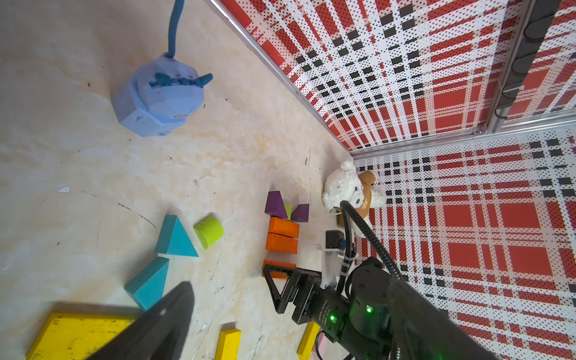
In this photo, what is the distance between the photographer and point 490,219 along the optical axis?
0.626 m

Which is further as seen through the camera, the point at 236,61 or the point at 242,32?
the point at 242,32

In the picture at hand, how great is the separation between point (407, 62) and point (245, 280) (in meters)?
0.571

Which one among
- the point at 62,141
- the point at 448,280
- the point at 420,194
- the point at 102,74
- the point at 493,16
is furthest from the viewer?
the point at 420,194

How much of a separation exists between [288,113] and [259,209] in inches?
9.67

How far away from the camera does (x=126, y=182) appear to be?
224 millimetres

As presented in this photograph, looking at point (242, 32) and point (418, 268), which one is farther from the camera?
point (418, 268)

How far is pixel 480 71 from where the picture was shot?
1.574 feet

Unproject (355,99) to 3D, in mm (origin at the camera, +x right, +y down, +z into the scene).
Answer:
(202, -229, 631)

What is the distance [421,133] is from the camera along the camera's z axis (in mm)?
746

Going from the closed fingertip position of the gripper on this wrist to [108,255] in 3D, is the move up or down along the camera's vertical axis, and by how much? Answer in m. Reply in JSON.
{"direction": "down", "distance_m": 0.024}

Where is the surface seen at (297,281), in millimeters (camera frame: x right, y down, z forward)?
(11, 150, 314)

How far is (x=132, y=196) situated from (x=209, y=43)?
25.3 centimetres

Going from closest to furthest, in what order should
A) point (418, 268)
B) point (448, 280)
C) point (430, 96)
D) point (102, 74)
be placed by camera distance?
point (102, 74) → point (430, 96) → point (448, 280) → point (418, 268)

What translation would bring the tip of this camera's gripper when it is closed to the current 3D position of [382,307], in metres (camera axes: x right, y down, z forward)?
(0.108, 0.092, 0.142)

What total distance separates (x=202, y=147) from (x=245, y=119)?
10.9 cm

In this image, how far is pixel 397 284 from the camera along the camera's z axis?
0.289 ft

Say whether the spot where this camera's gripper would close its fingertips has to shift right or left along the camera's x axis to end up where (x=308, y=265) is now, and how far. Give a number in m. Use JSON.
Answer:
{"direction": "right", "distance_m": 0.045}

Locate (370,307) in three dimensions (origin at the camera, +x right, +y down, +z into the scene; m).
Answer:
(0.095, 0.144, 0.240)

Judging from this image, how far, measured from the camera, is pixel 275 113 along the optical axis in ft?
1.509

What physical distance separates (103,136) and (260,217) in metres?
0.251

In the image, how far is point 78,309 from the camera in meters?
0.187

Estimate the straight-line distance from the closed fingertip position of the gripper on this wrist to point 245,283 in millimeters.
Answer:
288

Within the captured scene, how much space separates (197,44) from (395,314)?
387 millimetres

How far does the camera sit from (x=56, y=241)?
0.180 m

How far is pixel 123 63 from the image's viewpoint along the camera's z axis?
9.14 inches

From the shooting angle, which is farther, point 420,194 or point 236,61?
point 420,194
